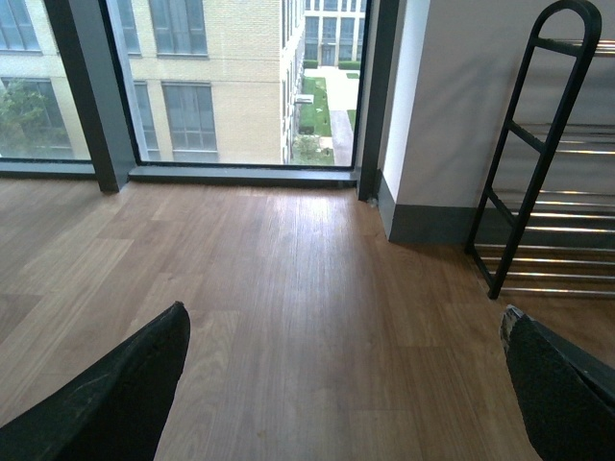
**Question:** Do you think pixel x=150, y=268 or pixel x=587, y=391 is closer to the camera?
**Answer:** The nearer one is pixel x=587, y=391.

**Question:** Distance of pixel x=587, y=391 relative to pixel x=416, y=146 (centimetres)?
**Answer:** I'd say 87.5 centimeters.

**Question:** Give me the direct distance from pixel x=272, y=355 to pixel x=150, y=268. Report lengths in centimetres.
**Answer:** Around 40.9 centimeters, point to point.

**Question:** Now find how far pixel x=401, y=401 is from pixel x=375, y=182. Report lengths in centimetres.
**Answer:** Close to 72.7 centimeters.

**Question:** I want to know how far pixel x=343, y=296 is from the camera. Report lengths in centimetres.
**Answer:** I'd say 85.0 centimeters.

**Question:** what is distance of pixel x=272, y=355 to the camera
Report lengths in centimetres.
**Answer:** It's about 71.0 centimeters away.

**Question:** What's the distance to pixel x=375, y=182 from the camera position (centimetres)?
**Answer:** I'd say 120.9 centimeters.

